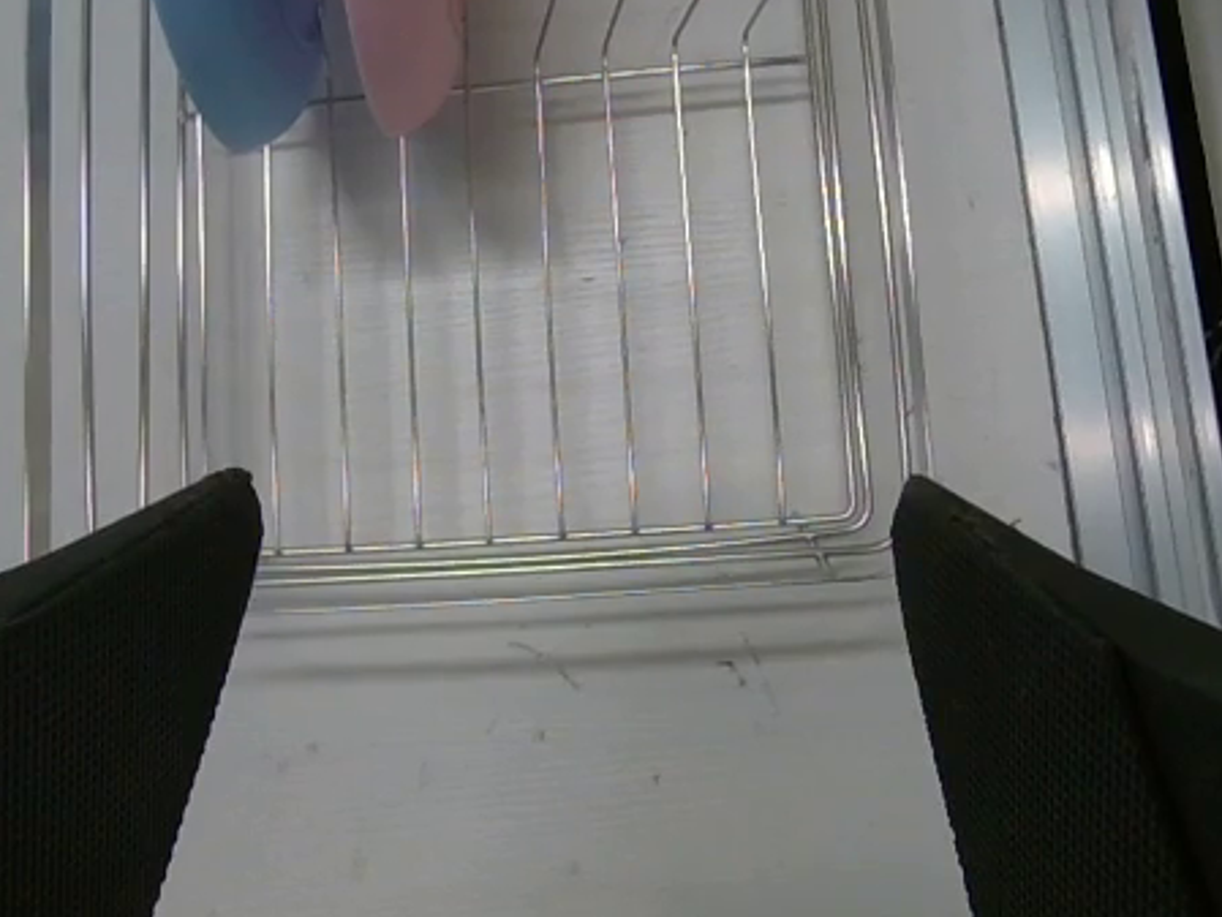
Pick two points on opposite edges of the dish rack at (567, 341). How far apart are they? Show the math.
True size: about 40.1 cm
Edges: (28, 174), (895, 142)
Apparent size = sqrt((895 - 28)^2 + (174 - 142)^2) = 868 px
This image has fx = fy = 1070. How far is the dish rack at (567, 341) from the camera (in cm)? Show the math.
Distance = focal length * true size / apparent size = 1070 * 40.1 / 868 = 49.4 cm
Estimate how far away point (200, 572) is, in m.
0.129
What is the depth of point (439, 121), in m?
0.483
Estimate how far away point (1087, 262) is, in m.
0.470
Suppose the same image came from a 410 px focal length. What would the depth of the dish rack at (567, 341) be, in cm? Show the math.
Distance = focal length * true size / apparent size = 410 * 40.1 / 868 = 18.9 cm
